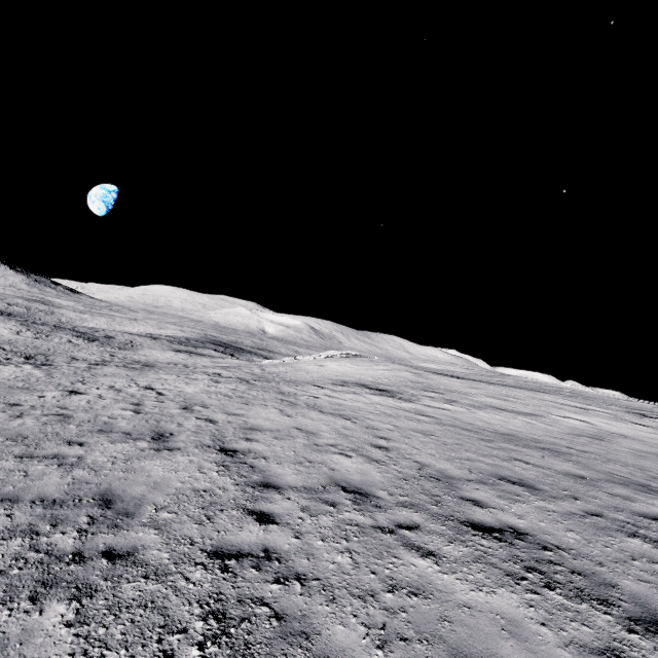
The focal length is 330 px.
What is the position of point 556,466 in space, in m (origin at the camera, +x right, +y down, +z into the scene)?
(6.57, 3.96, 9.49)

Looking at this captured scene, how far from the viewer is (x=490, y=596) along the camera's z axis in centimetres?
392

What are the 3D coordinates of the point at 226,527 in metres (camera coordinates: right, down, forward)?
(-1.54, 2.99, 4.94)

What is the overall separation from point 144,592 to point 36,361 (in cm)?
3321

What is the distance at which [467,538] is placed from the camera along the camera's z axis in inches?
202

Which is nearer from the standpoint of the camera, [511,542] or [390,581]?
[390,581]

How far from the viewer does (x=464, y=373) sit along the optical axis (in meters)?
41.3

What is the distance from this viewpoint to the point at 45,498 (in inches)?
212

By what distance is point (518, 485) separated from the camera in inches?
297

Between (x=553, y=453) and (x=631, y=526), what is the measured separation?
16.5ft

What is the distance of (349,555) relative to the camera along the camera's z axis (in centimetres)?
450

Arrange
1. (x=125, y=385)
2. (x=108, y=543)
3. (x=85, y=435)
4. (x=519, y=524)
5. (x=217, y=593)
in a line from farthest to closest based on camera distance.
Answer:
(x=125, y=385) > (x=85, y=435) > (x=519, y=524) > (x=108, y=543) > (x=217, y=593)

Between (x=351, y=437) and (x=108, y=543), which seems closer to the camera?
(x=108, y=543)

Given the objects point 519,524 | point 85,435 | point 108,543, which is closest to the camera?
point 108,543

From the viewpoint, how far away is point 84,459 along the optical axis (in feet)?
23.5

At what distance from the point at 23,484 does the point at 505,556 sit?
8036 millimetres

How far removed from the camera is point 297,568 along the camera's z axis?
164 inches

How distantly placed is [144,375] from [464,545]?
22787 millimetres

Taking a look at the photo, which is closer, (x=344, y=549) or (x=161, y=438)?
(x=344, y=549)

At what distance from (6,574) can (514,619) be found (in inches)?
223

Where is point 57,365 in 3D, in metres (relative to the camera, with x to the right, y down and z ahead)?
(-21.79, 2.92, 26.36)

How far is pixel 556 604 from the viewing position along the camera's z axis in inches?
154

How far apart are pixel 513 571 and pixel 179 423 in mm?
9556
